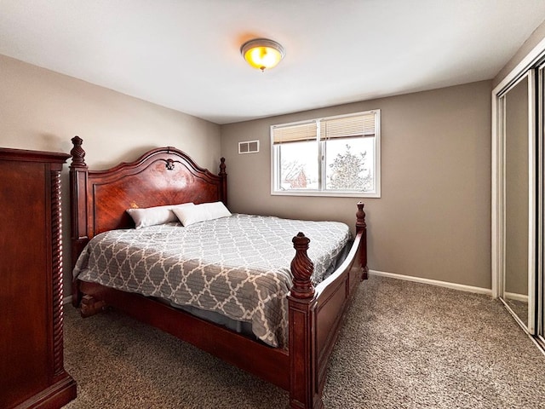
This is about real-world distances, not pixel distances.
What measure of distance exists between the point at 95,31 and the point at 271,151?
8.26 ft

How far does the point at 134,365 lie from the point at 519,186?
3352 mm

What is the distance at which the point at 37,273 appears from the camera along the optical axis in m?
1.30

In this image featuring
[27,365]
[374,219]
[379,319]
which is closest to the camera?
[27,365]

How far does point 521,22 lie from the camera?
5.57 feet

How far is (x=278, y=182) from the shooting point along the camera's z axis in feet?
13.0

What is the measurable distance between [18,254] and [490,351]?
295cm

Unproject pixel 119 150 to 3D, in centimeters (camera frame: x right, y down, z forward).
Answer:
(-183, -65, 296)

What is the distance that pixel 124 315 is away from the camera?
2.29 metres

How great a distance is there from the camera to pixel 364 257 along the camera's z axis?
3.10 metres

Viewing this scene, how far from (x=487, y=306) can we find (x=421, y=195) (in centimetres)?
126

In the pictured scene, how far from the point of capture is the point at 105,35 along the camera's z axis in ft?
5.98

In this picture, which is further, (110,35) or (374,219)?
(374,219)

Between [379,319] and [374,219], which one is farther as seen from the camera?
[374,219]

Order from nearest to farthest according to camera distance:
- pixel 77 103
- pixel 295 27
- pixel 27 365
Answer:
pixel 27 365
pixel 295 27
pixel 77 103

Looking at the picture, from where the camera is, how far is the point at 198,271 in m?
1.54

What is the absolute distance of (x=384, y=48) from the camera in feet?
6.63

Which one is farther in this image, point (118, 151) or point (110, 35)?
point (118, 151)

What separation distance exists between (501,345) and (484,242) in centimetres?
124

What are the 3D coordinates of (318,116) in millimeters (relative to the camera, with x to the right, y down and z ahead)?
(652, -1262, 3531)

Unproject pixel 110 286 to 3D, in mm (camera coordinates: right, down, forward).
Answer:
(-1344, 681, 2043)

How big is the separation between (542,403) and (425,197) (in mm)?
1994

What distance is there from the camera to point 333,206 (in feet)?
11.4
